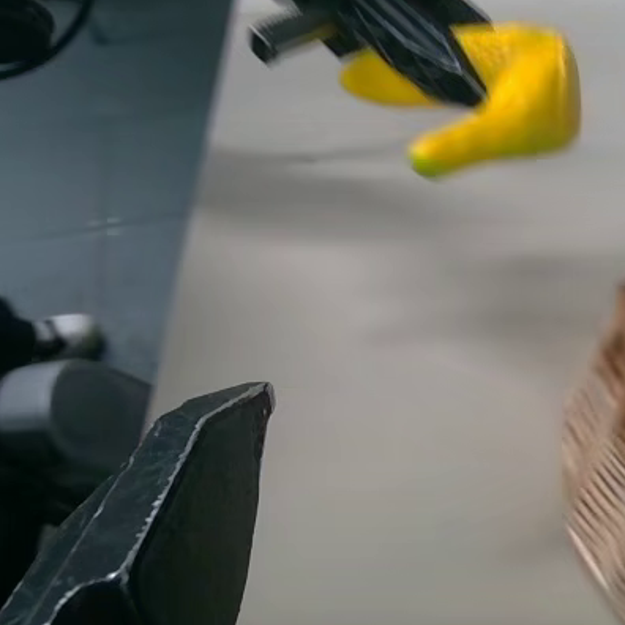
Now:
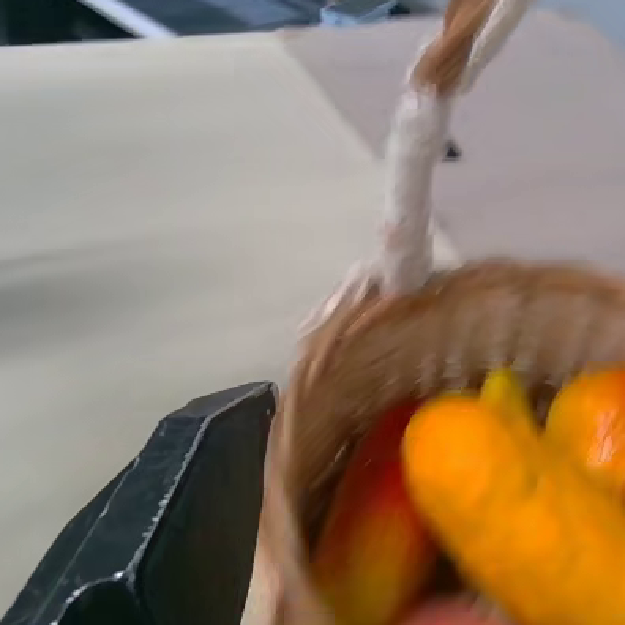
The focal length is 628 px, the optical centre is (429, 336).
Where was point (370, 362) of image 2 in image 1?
out of view
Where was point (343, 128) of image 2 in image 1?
out of view
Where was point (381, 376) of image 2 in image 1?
out of view
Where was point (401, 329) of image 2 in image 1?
out of view
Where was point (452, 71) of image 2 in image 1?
out of view
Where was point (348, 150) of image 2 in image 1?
out of view
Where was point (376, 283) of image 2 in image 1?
out of view
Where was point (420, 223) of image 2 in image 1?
out of view
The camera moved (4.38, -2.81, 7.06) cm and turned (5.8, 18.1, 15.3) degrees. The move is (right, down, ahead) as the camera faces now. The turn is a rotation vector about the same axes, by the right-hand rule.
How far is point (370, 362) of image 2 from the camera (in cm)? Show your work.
Match in image 1: out of view, so can't triangulate
Estimated depth ≈ 23.8 cm
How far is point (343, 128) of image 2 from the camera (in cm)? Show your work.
Match in image 1: out of view, so can't triangulate
Estimated depth ≈ 52.9 cm
